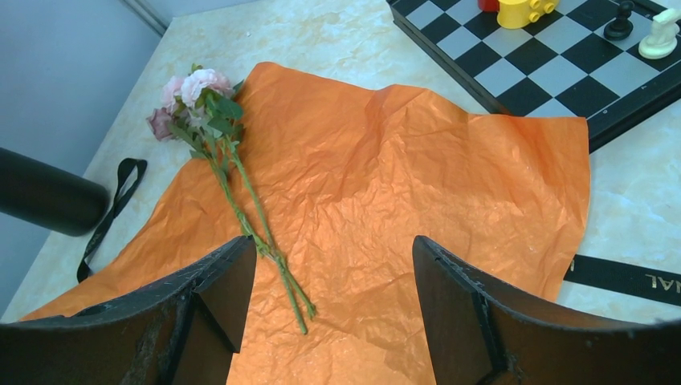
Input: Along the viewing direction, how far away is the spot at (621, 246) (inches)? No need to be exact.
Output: 11 inches.
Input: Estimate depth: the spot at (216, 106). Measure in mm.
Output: 514 millimeters.
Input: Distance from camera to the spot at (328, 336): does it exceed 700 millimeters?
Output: Nope.
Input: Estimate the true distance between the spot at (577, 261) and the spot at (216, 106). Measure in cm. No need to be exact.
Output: 48 centimeters.
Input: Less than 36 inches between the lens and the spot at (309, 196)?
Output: Yep.
